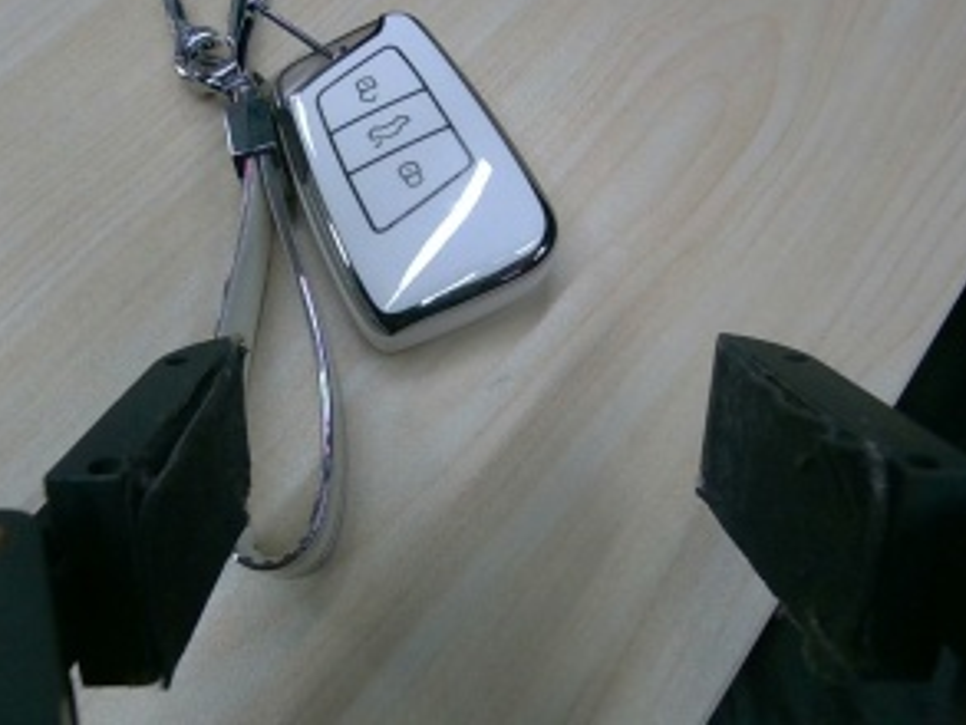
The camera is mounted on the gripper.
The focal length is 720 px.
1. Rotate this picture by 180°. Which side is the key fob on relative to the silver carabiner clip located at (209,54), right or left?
left
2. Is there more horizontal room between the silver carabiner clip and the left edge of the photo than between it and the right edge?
no
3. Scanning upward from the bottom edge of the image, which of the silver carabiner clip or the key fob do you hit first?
the key fob
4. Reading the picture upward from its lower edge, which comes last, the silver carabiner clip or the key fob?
the silver carabiner clip
